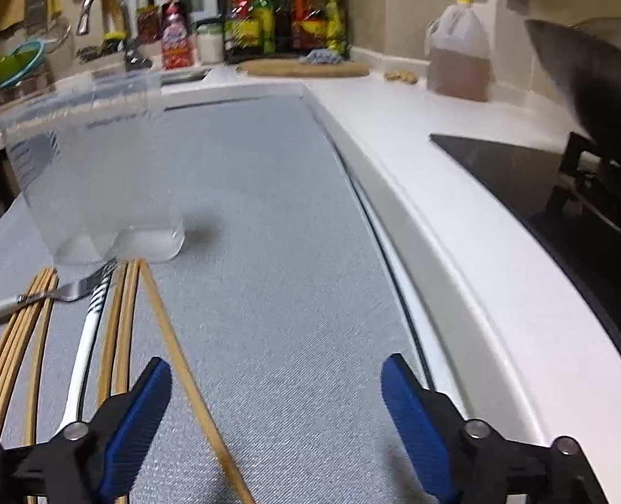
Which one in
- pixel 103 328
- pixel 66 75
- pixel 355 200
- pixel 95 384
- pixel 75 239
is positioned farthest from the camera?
pixel 66 75

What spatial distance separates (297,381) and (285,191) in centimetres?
22.2

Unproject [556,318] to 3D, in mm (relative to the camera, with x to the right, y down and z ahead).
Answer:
(144, 35, 159)

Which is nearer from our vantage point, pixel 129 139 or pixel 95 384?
pixel 95 384

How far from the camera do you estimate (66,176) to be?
0.220 m

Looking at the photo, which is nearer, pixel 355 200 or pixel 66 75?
pixel 355 200

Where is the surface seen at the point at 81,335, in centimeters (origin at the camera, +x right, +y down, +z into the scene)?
(-16.3, 5.8, 20.2)

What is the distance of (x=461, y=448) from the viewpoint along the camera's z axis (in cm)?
6.7

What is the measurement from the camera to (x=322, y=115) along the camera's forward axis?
51.3 cm

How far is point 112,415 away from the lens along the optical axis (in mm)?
70

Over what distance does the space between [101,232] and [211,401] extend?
7.02 inches

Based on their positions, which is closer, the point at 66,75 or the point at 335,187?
the point at 335,187

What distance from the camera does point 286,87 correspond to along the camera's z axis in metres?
0.674

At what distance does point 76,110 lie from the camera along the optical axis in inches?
7.36

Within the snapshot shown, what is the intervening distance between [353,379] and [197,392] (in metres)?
0.091

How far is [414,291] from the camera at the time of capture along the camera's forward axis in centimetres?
24.0

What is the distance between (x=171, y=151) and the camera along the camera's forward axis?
46.2 centimetres

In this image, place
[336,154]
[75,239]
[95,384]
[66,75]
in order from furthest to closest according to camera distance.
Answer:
[66,75] > [336,154] > [75,239] > [95,384]

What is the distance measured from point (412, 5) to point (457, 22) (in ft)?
0.531

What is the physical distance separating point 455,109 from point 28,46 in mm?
1337

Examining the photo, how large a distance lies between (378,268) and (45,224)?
0.974 ft

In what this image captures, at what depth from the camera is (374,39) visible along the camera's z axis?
79.6cm

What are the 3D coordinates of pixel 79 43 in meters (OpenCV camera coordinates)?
(-0.840, -0.823, 0.907)
